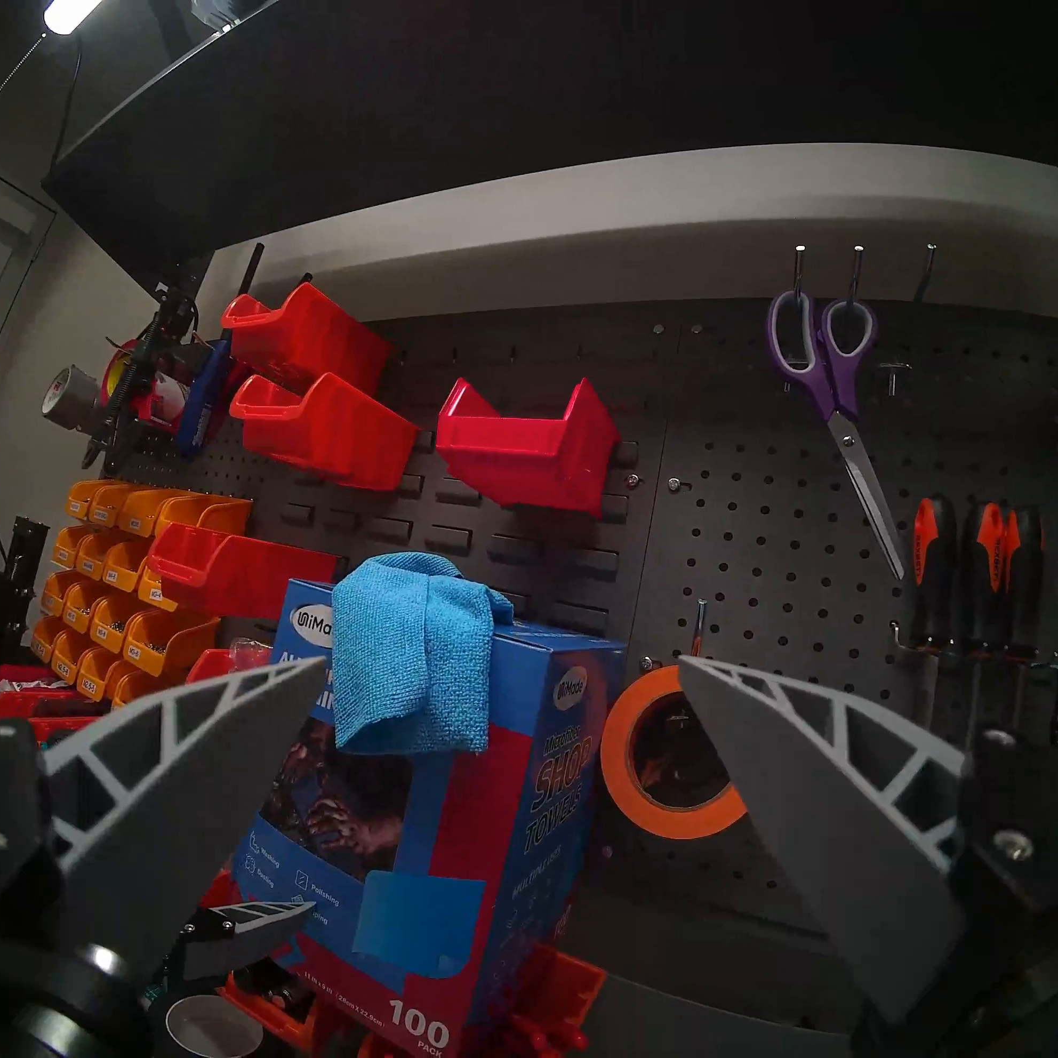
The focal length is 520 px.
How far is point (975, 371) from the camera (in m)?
0.353
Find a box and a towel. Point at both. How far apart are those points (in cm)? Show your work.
Box: at (434, 861), depth ≈ 24.3 cm
Towel: at (410, 622), depth ≈ 24.7 cm
Gap across the image ≈ 12.1 cm
Depth gap = 24.7 − 24.3 = 0.4 cm
Total distance = √(gap across the image² + depth gap²) = √(12.1² + 0.4²) = 12.1 cm
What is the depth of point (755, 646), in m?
0.381
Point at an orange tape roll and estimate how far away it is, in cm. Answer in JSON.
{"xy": [652, 703], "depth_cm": 36.0}
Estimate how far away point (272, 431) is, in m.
0.440
